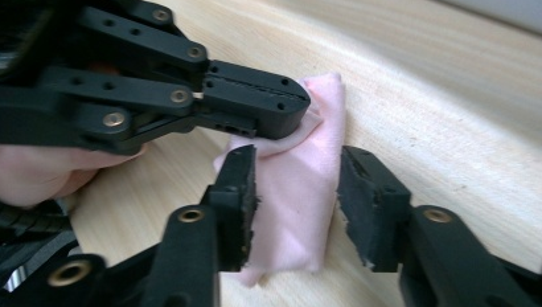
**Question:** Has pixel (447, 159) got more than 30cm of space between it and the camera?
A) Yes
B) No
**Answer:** B

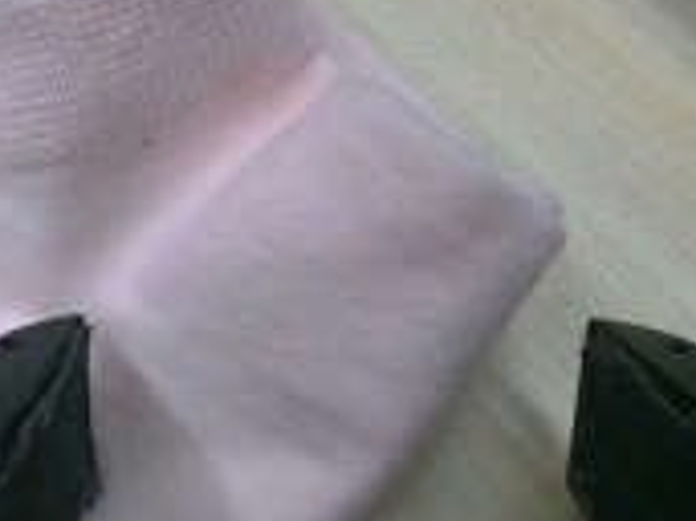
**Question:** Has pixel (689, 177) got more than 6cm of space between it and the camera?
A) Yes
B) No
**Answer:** A

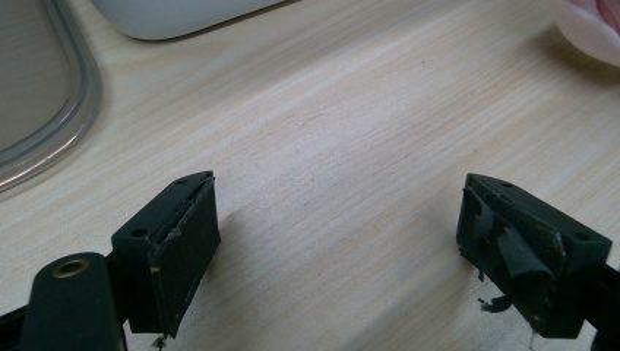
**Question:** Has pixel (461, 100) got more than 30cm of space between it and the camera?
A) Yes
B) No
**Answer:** B

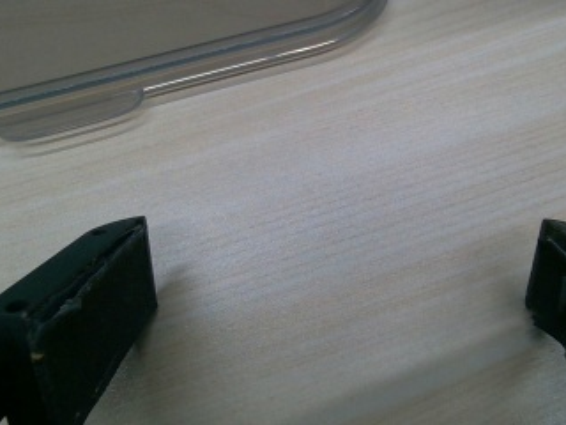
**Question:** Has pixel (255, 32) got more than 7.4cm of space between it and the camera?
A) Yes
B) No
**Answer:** A

